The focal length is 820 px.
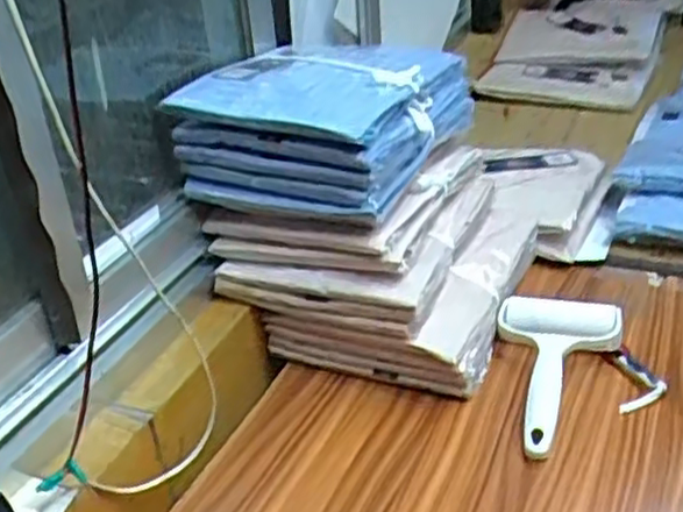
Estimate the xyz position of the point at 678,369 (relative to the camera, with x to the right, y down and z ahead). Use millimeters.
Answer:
(324, 109, 808)

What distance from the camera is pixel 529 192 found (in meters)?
1.01

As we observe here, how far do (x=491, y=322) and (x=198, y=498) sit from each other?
1.084 ft

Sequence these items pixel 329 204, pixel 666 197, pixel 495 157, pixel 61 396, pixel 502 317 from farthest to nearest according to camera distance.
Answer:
pixel 495 157 → pixel 666 197 → pixel 502 317 → pixel 329 204 → pixel 61 396

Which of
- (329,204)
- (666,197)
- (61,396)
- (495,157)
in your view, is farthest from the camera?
(495,157)

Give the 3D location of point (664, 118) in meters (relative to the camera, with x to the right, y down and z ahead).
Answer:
(0.478, -0.204, 1.243)

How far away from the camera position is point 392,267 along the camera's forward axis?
2.458ft

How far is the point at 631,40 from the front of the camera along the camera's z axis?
1.58m

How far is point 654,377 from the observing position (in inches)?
31.16

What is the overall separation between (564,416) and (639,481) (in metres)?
0.09

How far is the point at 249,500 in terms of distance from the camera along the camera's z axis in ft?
2.28

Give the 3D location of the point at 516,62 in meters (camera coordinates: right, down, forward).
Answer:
(0.317, -0.353, 1.517)

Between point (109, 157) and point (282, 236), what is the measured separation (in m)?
0.19

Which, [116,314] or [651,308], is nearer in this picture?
[116,314]

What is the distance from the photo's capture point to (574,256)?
982 millimetres

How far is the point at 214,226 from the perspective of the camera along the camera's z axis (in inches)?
32.50

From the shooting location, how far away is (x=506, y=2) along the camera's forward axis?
178.1 cm

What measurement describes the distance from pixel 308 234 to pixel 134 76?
22.4 centimetres

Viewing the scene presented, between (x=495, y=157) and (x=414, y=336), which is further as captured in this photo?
(x=495, y=157)

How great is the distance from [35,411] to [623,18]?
4.664ft

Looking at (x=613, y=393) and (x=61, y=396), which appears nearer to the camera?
(x=61, y=396)

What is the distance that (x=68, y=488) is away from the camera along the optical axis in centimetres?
62.0

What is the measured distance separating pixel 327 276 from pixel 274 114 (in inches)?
6.31
